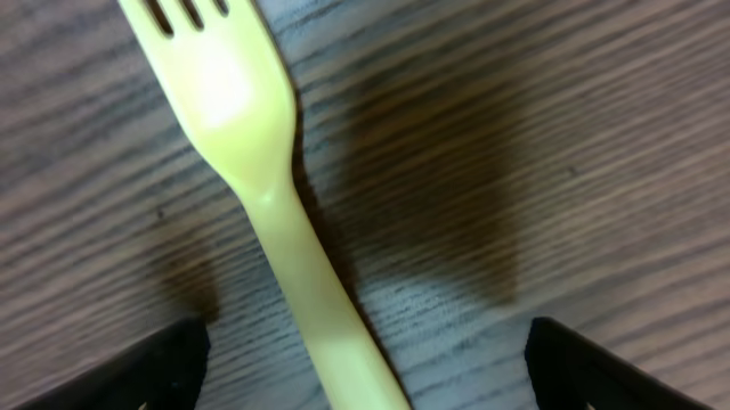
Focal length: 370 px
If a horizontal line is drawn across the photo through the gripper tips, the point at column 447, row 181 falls above it.
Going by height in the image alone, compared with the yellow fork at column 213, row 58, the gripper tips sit lower.
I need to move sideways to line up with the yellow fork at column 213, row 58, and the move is 30 millimetres to the left.
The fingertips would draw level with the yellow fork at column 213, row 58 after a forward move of 7 millimetres.
